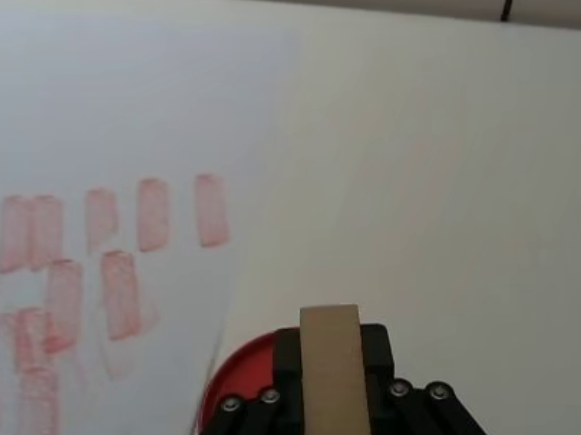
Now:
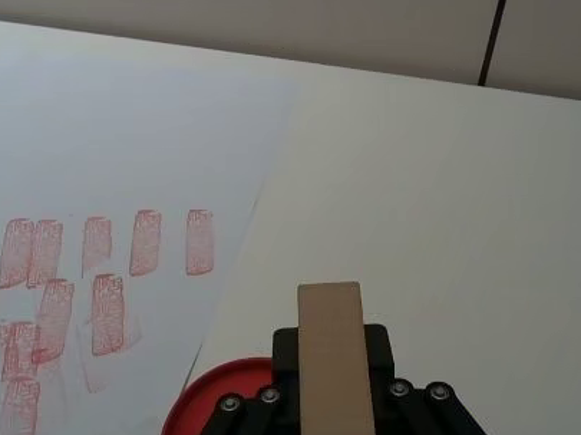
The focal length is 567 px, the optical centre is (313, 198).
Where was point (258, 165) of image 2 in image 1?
[267, 122]
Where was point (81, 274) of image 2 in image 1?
[87, 253]
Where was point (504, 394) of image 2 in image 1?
[549, 354]
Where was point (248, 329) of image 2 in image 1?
[273, 303]
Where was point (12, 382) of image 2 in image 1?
[26, 374]
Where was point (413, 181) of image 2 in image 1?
[435, 130]
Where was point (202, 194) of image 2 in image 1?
[210, 157]
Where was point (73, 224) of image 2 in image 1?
[74, 198]
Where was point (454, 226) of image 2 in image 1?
[481, 176]
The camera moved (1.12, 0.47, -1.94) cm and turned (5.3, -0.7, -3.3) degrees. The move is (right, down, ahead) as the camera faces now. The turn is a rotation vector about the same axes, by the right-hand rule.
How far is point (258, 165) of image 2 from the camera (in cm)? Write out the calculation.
Match in image 1: (267, 122)
Lens distortion: small
With the camera's turn undone = (267, 122) rotated by (-5.3, 0.7, 3.3) degrees = (277, 173)
Disparity in x = 277 − 258 = 19 px
Pixels from centre = 277 − 313 = -36 px
Depth = (focal length × move right − pixels from centre × move ahead) ÷ disparity = (567 × 1.12 − (-36) × (-1.94)) ÷ 19 = (635.04 − 69.84) ÷ 19 = 565.2 ÷ 19 = 29.7 cm
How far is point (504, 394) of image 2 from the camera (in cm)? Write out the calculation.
Match in image 1: (549, 354)
Lens distortion: small
With the camera's turn undone = (549, 354) rotated by (-5.3, 0.7, 3.3) degrees = (554, 427)
Disparity in x = 554 − 504 = 50 px
Pixels from centre = 554 − 313 = 241 px
Depth = (focal length × move right − pixels from centre × move ahead) ÷ disparity = (567 × 1.12 − 241 × (-1.94)) ÷ 50 = (635.04 − (-467.54)) ÷ 50 = 1102.58 ÷ 50 = 22.1 cm
